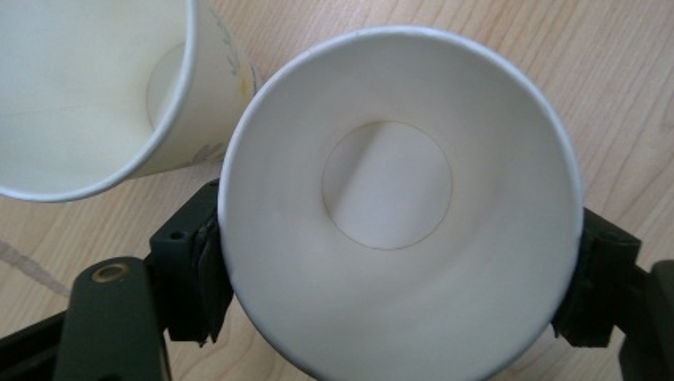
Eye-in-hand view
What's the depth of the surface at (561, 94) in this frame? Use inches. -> 5.4in
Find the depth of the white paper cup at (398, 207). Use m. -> 0.131m
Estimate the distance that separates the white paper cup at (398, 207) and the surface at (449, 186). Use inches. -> 0.8in
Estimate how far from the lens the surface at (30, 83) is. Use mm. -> 99mm
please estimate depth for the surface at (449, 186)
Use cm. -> 12.5cm
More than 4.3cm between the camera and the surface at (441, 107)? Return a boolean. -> True
